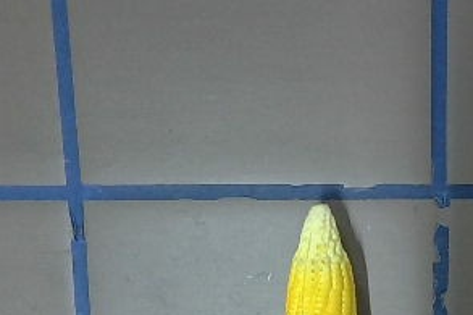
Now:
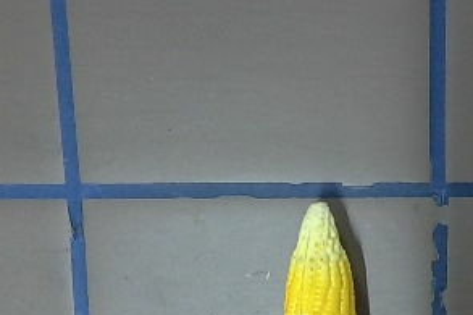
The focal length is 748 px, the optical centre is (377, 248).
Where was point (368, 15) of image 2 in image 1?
[370, 17]
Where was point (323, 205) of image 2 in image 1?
[325, 207]
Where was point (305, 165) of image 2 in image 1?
[307, 167]
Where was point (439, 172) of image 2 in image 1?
[441, 173]
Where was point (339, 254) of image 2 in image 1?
[341, 256]
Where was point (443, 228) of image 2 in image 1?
[444, 230]
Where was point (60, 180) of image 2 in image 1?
[61, 181]
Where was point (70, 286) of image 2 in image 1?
[71, 288]
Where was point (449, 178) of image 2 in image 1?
[450, 180]
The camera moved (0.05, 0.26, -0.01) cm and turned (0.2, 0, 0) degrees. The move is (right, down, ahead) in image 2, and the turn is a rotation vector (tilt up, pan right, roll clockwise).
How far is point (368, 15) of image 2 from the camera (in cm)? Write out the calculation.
In image 1: (370, 17)
Lens distortion: small
With the camera's turn undone = (370, 17) rotated by (-0.2, 0, 0) degrees = (370, 20)
Disparity in y = 20 - 15 = 5 px, too small to triangulate
Depth by eye ≈ 46.4 cm
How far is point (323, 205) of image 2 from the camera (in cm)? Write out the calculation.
In image 1: (325, 207)
Lens distortion: small
With the camera's turn undone = (325, 207) rotated by (-0.2, 0, 0) degrees = (325, 210)
Disparity in y = 210 - 205 = 5 px, too small to triangulate
Depth by eye ≈ 47.1 cm
